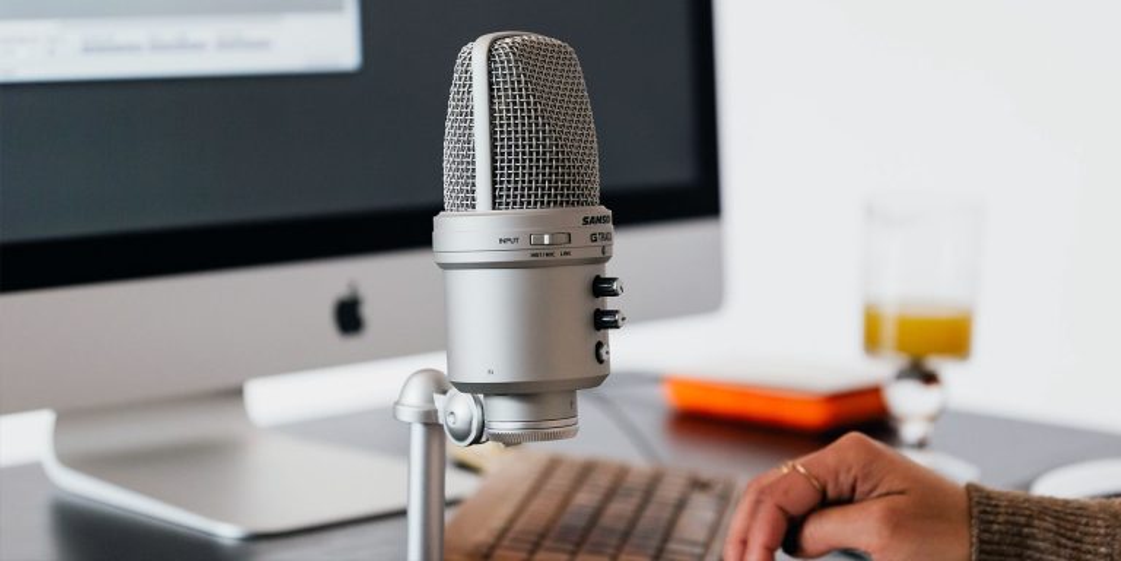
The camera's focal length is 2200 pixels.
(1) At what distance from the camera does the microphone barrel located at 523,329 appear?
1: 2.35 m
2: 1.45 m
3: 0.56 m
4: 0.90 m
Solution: 4
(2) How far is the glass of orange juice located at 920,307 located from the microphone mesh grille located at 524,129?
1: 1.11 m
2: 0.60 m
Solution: 2
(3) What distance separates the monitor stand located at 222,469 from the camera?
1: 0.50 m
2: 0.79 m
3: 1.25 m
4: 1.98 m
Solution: 3
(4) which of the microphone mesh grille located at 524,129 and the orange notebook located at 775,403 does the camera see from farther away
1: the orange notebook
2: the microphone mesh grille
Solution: 1
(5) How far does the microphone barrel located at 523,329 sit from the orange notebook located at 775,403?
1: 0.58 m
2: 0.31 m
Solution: 1
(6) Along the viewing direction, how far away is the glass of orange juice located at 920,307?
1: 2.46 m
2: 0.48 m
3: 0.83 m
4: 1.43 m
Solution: 4
